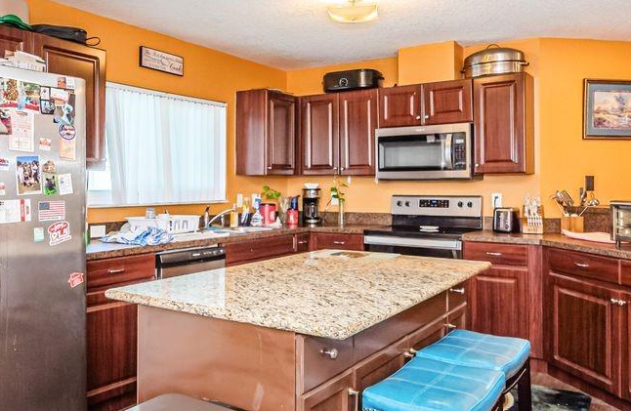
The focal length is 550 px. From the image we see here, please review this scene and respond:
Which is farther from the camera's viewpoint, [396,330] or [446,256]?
[446,256]

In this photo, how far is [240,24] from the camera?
4193 millimetres

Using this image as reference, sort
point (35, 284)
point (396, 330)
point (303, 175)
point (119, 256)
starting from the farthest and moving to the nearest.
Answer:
point (303, 175) > point (119, 256) > point (35, 284) > point (396, 330)

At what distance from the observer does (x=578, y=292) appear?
378 centimetres

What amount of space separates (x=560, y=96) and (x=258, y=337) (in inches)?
154

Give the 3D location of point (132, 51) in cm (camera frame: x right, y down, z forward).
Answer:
(-138, -114, 410)

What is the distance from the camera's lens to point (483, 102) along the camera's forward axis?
15.1 feet

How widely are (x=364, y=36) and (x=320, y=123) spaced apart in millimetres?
943

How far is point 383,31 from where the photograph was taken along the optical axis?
177 inches

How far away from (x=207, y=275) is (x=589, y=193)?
357 cm

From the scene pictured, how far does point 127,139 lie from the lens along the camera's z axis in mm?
4059

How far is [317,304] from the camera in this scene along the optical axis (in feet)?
5.55

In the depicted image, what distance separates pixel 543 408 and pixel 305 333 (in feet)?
8.66

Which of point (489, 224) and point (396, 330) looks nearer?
point (396, 330)

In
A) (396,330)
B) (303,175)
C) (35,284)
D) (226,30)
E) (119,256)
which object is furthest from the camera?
(303,175)

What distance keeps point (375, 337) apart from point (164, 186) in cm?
294

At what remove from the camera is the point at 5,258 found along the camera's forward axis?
2288mm

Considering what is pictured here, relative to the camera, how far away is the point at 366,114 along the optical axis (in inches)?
200

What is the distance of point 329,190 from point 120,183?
2274mm

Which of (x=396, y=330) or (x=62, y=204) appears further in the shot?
(x=62, y=204)

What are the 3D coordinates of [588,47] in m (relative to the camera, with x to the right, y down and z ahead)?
(2.10, -1.22, 4.73)

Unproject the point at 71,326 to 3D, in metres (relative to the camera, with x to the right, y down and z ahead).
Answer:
(-1.20, 0.59, 2.57)

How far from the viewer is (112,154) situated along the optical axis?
3936 millimetres
